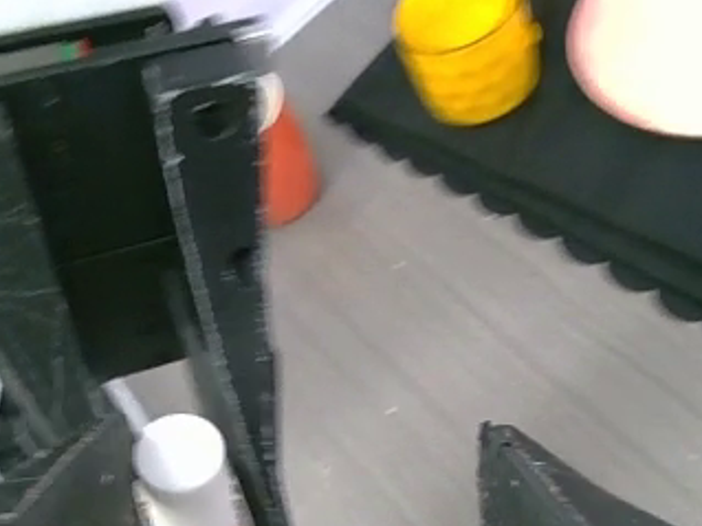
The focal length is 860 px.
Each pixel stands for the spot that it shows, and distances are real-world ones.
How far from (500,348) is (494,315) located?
0.025m

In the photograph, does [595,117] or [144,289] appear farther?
[595,117]

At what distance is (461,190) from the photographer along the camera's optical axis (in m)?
0.640

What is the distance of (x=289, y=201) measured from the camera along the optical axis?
0.664m

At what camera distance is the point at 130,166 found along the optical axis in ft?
0.600

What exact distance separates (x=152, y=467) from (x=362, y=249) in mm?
502

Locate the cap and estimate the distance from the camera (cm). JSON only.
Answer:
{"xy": [183, 461], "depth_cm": 14.6}

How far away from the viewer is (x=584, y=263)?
57.4cm

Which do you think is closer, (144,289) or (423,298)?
(144,289)

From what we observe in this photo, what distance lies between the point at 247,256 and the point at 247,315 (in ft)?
0.042

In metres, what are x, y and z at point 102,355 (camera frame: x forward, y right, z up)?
(0.219, -0.064, -0.024)

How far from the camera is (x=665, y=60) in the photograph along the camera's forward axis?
61.8cm

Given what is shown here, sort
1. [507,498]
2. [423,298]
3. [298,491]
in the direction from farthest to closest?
[423,298] → [298,491] → [507,498]

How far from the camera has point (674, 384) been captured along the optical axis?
0.512m

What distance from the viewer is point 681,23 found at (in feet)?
2.070

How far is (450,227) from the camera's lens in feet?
2.057

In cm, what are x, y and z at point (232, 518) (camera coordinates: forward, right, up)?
(16.3, -2.3, -5.0)

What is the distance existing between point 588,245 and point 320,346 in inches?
7.71
